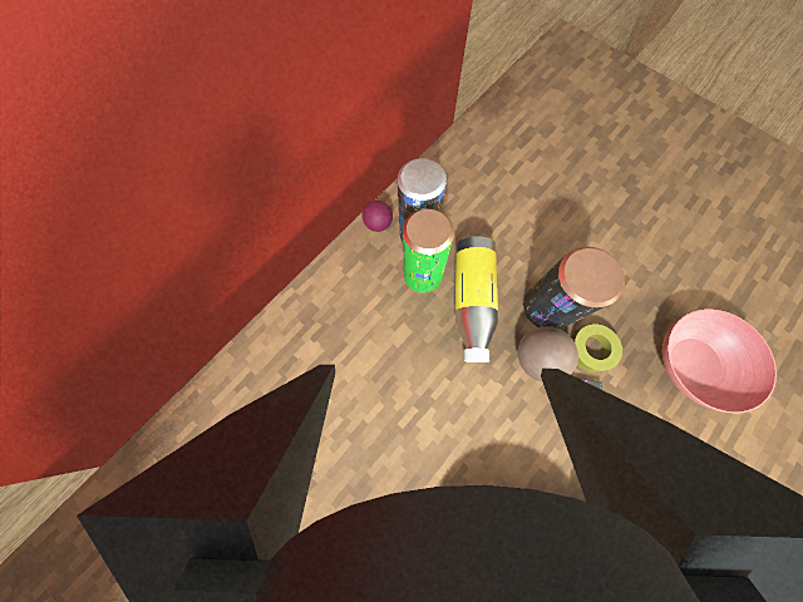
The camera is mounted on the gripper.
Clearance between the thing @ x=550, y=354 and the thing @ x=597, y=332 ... 1.1 cm
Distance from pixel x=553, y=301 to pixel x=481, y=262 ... 9.8 cm
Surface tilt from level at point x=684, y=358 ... 0 deg
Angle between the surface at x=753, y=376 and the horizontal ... 55 deg
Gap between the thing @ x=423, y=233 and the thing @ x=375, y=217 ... 5.5 cm
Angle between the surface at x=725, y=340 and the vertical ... 48 deg
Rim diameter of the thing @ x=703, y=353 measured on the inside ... 11.7 cm
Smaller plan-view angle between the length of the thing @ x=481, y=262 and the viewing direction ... 6 deg
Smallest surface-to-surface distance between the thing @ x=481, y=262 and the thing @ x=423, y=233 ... 1.5 cm
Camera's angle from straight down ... 17 deg
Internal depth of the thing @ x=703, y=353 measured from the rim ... 3.8 cm
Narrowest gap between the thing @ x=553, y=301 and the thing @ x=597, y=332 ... 1.3 cm
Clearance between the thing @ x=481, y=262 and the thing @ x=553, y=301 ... 4.0 cm
